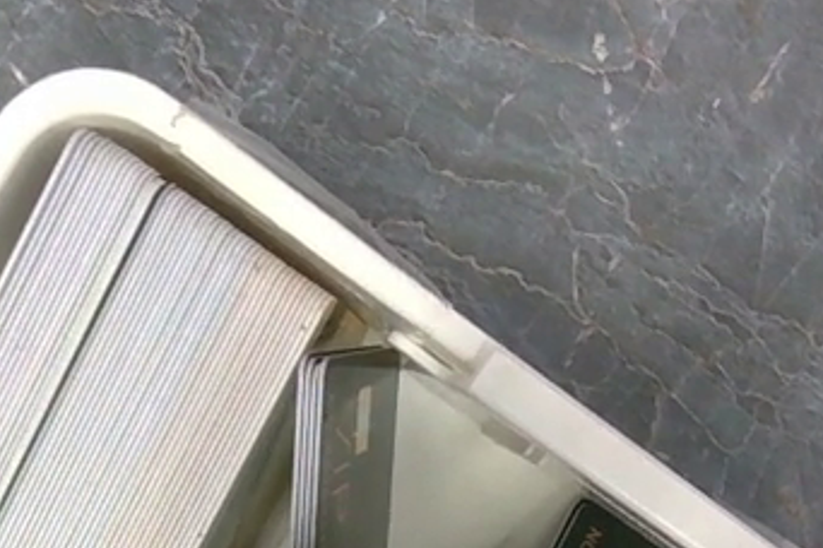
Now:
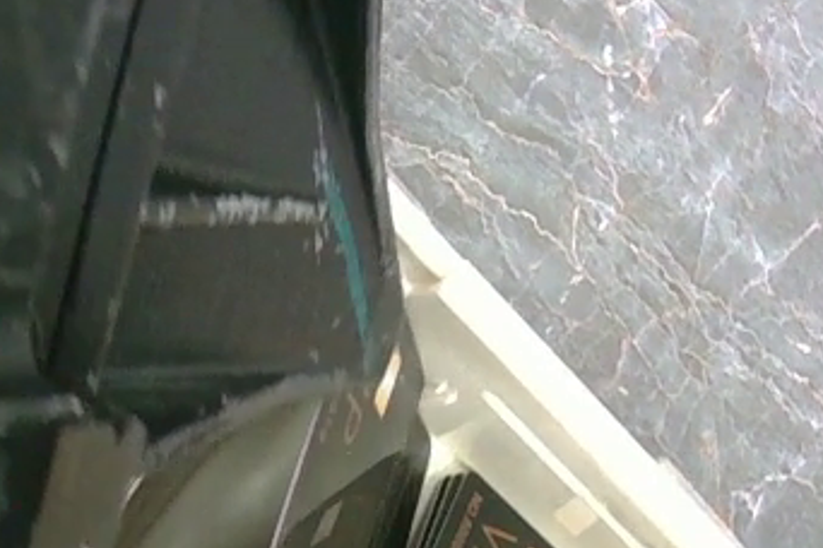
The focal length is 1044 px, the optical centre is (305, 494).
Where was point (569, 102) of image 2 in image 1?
[550, 120]
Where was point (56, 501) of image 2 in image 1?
moved
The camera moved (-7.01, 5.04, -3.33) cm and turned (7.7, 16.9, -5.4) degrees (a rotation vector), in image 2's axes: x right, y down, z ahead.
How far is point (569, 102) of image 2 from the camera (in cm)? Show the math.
Same point in image 1: (550, 120)
Lens distortion: small
Corrected for the turn = (550, 120) rotated by (-7.7, -16.9, 5.4) degrees = (260, 289)
Shift in x = 260 - 569 = -309 px
Pixels from centre = 260 - 305 = -45 px
Depth = (focal length * move right - pixels from centre * move ahead) / shift = (1044 * (-7.01) - (-45) * (-3.33)) / (-309) = (-7318.44 - 149.85) / (-309) = -7468.29 / (-309) = 24.2 cm
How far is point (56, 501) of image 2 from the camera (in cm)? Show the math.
Same point in image 1: it moved, so can't triangulate
Estimated depth: about 5.9 cm
